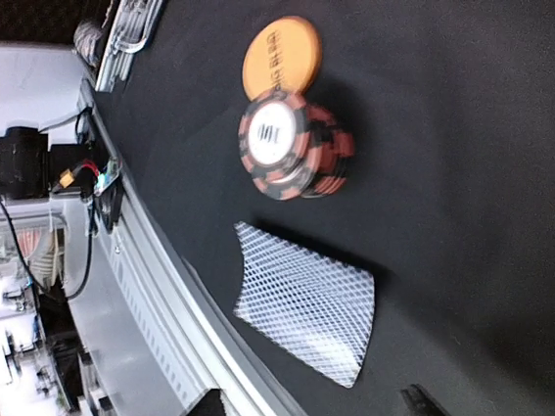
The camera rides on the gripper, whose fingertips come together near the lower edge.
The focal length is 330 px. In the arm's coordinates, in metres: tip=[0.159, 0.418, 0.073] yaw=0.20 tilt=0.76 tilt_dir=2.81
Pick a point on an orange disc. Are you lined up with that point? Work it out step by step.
Orange disc: at (283, 56)
Spot straight below the gripper: (393, 342)
Gap right in the picture ≈ -0.053 m
Gap up in the picture ≈ 0.136 m
Picture right, in the arm's axes = (cos(yaw), sin(yaw)) = (cos(0.20), sin(0.20)) = (0.980, 0.199)
Picture up, in the arm's axes = (-sin(yaw), cos(yaw)) = (-0.199, 0.980)
Move = gap right × picture right + gap up × picture up = -0.053 × (0.980, 0.199) + 0.136 × (-0.199, 0.980) = (-0.079, 0.123) m
Target = tip + move = (0.159, 0.418) + (-0.079, 0.123) = (0.080, 0.541) m
Distance to move = √((-0.079)² + 0.123²) = 0.146 m
Lined up (within 0.02 m)? 0.146 ≥ 0.02, so no
